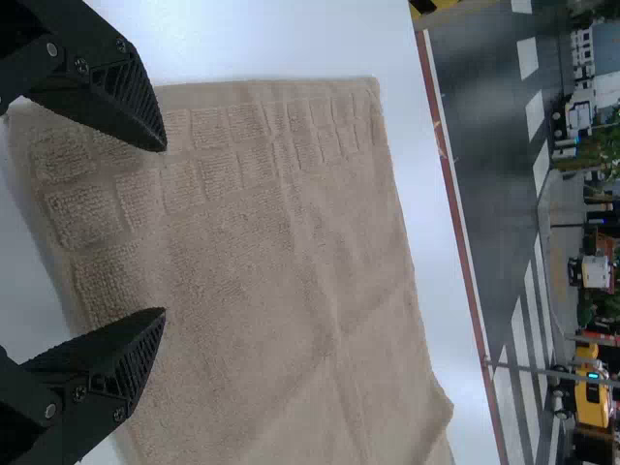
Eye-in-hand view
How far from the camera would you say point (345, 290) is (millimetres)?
~330 mm

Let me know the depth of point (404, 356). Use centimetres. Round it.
~41 cm

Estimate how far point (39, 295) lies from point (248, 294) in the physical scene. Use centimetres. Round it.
~11 cm

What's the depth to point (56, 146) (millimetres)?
~164 mm

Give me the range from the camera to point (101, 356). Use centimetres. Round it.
~12 cm

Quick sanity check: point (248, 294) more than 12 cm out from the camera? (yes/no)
Yes

